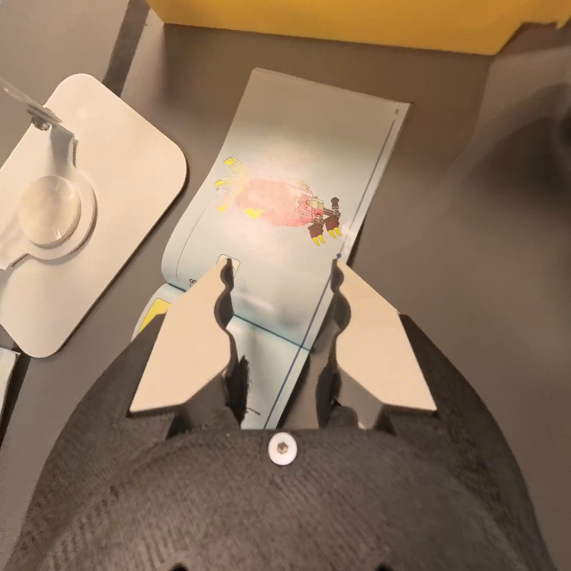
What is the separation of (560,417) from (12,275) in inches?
17.06

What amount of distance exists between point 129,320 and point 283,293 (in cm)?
13.4

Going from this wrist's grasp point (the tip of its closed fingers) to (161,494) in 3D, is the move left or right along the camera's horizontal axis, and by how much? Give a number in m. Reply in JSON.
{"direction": "left", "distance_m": 0.023}

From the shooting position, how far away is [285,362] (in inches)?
6.62

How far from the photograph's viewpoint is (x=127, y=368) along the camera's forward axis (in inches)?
2.79

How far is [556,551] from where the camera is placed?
0.470 feet

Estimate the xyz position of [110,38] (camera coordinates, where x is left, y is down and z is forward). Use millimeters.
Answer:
(159, -224, 217)

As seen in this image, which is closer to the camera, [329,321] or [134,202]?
[329,321]

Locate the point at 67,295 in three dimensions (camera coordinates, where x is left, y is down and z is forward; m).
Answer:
(0.190, 0.009, 0.208)

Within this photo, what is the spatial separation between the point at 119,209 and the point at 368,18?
22.7 centimetres

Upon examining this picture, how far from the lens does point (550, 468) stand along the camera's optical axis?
14.6cm

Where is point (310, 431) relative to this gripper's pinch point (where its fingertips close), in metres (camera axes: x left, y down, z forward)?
(-0.005, 0.047, -0.099)

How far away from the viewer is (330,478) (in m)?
0.046

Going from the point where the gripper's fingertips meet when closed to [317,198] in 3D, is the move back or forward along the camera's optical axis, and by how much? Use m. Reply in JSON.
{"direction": "forward", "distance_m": 0.025}

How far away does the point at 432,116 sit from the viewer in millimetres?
167

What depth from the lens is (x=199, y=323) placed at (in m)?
0.087

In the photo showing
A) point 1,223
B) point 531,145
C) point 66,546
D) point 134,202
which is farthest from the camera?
point 1,223

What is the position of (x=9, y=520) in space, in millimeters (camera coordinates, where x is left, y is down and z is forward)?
(242, 207, 211)

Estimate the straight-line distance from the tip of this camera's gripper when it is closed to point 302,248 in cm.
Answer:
2.7

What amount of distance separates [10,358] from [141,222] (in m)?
0.175

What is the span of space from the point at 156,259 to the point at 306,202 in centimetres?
13.1

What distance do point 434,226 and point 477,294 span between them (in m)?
0.053

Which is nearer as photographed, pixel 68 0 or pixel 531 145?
pixel 531 145

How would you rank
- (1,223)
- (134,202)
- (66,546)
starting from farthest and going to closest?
(1,223), (134,202), (66,546)

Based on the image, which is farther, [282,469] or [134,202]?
[134,202]

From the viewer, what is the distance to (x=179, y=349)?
77 mm

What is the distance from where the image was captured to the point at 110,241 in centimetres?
20.3
